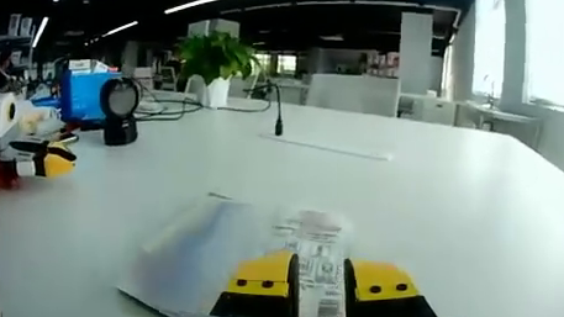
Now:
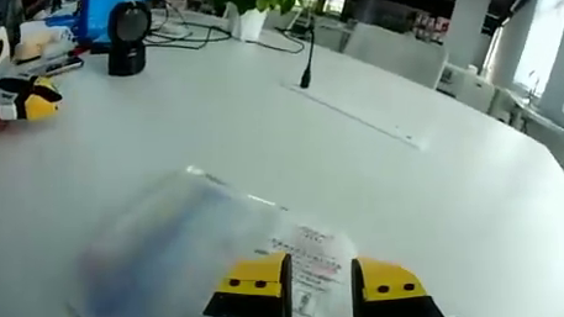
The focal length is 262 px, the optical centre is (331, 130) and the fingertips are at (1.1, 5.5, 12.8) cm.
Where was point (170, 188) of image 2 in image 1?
[195, 206]
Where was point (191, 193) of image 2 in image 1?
[212, 207]
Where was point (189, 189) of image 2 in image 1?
[210, 205]
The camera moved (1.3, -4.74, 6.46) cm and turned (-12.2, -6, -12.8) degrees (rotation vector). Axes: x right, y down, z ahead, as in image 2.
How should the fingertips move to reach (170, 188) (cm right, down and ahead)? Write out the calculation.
Match in image 1: (195, 206)
Lens distortion: large, but it has little effect on this depth
Without the rotation = (195, 206) rotated by (12.2, 6, 12.8) degrees = (225, 120)
Parallax in y = 120 - 188 = -68 px
Pixels from centre = 120 - 130 = -10 px
Depth = (focal length * move down - pixels from centre * move ahead) / parallax = (262 * (-4.74) - (-10) * 6.46) / (-68) = (-1241.88 - (-64.6)) / (-68) = -1177.28 / (-68) = 17.3 cm
Right of the camera: about -12.5 cm
Down from the camera: about 4.5 cm
Offset = (right, down, depth) - fingertips = (-12.5, 4.5, 17.3) - (1.1, 5.5, 12.8) = (-13.6, -1.0, 4.5) cm
Between the fingers? no
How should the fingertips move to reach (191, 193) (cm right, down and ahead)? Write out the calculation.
Match in image 1: (212, 207)
Lens distortion: large, but it has little effect on this depth
Without the rotation = (212, 207) rotated by (12.2, 6, 12.8) degrees = (239, 125)
Parallax in y = 125 - 193 = -68 px
Pixels from centre = 125 - 130 = -5 px
Depth = (focal length * move down - pixels from centre * move ahead) / parallax = (262 * (-4.74) - (-5) * 6.46) / (-68) = (-1241.88 - (-32.3)) / (-68) = -1209.58 / (-68) = 17.8 cm
Right of the camera: about -10.8 cm
Down from the camera: about 4.9 cm
Offset = (right, down, depth) - fingertips = (-10.8, 4.9, 17.8) - (1.1, 5.5, 12.8) = (-11.9, -0.6, 5.0) cm
Between the fingers? no
